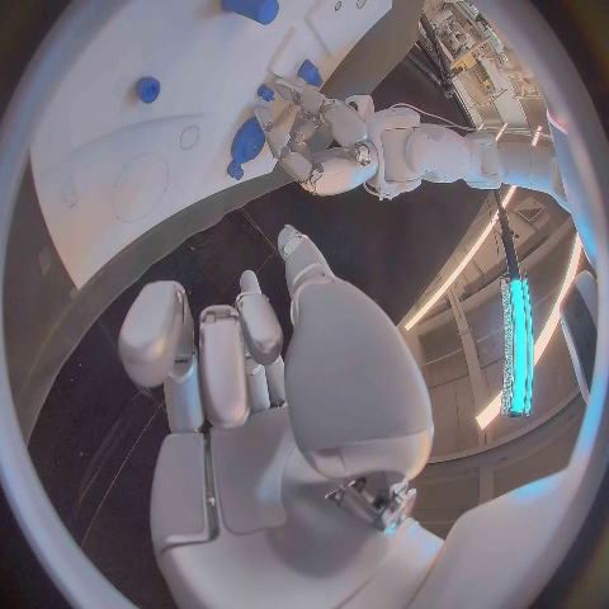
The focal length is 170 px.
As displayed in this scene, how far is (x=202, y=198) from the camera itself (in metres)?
0.22

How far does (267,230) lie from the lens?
2.837 ft

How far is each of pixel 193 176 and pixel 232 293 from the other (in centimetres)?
59.8

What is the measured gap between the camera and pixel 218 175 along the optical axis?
0.21 metres

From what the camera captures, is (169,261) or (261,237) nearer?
(169,261)

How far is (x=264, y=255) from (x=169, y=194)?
0.72 metres

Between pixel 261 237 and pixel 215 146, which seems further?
pixel 261 237

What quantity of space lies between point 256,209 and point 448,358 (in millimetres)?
2768

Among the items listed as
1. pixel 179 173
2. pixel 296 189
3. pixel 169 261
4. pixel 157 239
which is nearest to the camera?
pixel 179 173

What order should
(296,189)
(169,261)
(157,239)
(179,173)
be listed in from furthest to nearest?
(296,189) → (169,261) → (157,239) → (179,173)

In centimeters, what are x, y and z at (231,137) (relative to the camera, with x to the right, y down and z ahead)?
(-9.0, -17.8, 17.7)

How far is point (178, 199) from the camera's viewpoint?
0.18 metres

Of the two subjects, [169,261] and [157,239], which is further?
[169,261]

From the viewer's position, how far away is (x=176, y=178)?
151mm

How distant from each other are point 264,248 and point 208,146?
72.5 centimetres

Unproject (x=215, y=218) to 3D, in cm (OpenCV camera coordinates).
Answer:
(-16.3, -13.2, 29.4)

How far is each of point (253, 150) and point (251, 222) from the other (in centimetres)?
66.8

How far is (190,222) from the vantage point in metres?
0.23

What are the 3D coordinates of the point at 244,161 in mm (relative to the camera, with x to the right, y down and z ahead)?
(-81, -169, 214)

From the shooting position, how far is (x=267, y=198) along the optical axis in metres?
0.79

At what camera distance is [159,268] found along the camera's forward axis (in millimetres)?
522

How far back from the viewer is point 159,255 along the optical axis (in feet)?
0.68

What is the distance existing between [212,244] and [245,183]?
0.47m
